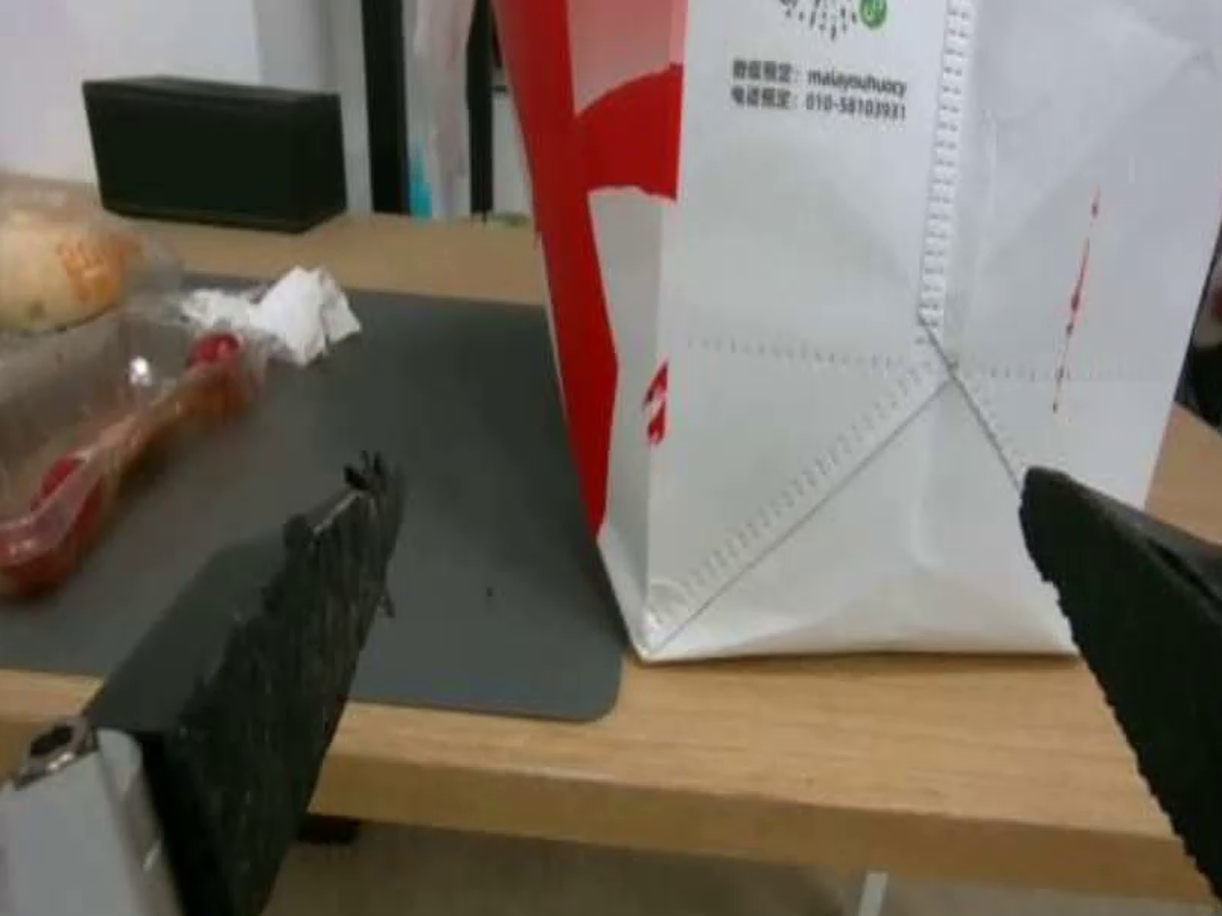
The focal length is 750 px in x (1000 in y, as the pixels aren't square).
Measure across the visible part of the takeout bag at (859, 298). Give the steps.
True size ≈ 24.7 cm
Edges: (551, 298), (1198, 298)
Size in pixels = 1198 − 551 = 647 px
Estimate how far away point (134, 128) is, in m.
0.719
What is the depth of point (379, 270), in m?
0.653
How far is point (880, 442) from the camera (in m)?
0.273
